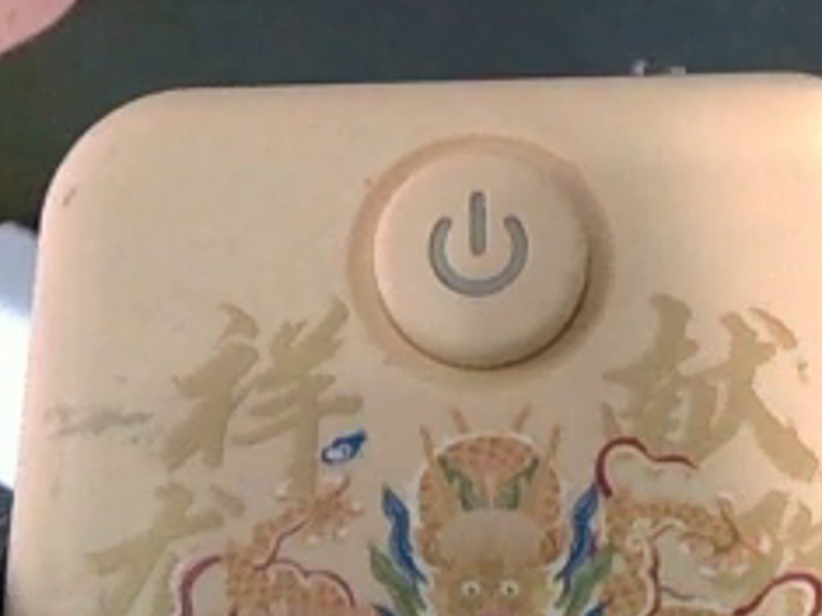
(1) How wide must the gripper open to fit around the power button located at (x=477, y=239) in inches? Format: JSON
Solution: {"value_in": 0.5}
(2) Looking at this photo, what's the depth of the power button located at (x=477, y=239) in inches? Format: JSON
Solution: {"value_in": 3.2}
